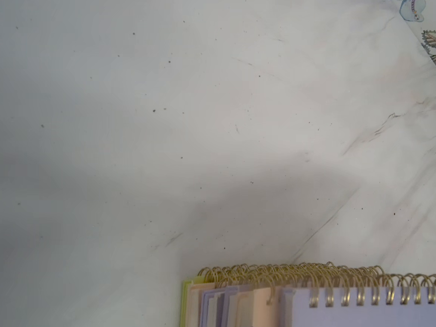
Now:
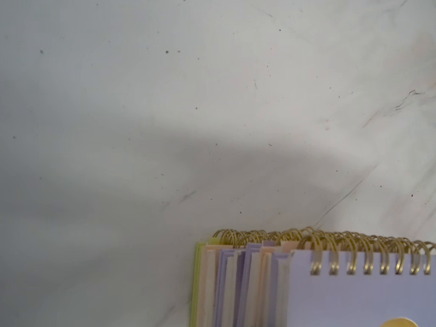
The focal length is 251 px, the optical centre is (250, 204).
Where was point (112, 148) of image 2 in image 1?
[104, 203]
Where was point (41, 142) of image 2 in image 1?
[41, 205]
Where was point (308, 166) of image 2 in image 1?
[289, 197]
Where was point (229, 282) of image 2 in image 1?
[210, 321]
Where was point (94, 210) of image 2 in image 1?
[89, 260]
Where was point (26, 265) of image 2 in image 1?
[28, 315]
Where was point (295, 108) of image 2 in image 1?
[276, 145]
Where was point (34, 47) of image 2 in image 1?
[35, 122]
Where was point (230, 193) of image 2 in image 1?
[214, 231]
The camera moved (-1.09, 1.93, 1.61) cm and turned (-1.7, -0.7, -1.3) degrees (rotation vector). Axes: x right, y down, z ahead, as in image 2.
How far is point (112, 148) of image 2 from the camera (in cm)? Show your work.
Match in image 1: (104, 203)
Lens distortion: small, but non-square pixels can throw off triangulation
Depth by eye ~ 12.4 cm
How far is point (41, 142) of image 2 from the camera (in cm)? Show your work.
Match in image 1: (41, 205)
Lens distortion: small
Without the rotation = (41, 205) rotated by (1.7, 0.7, 1.3) degrees = (46, 193)
Parallax in y = 193 - 142 = 51 px
Pixels from centre = 193 - 204 = -11 px
Depth = (focal length * move down - pixels from centre * move ahead) / parallax = (251 * 1.93 - (-11) * 1.61) / 51 = (484.43 - (-17.71)) / 51 = 502.14 / 51 = 9.8 cm
